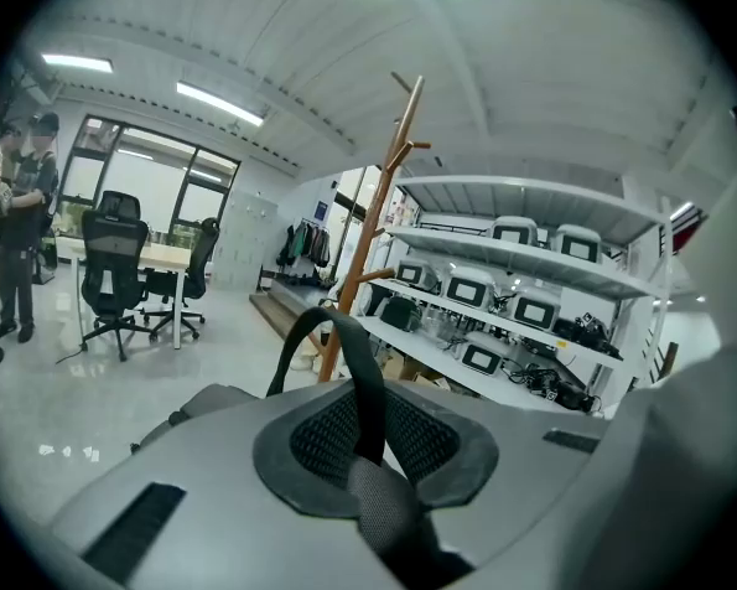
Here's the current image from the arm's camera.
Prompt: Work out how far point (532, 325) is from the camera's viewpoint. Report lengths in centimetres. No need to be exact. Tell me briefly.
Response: Point (532, 325) sits 83 centimetres from the camera.

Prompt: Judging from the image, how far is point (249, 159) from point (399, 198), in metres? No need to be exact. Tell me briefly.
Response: distance from point (249, 159) to point (399, 198) is roughly 3.36 metres

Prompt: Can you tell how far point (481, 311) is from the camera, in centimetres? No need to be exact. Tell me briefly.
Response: The distance between the lens and point (481, 311) is 86 centimetres.

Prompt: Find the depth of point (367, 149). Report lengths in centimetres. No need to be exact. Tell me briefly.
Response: The depth of point (367, 149) is 217 centimetres.

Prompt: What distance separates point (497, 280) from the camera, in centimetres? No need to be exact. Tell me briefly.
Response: Point (497, 280) has a depth from the camera of 131 centimetres.

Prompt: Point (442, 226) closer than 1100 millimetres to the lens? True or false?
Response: False.

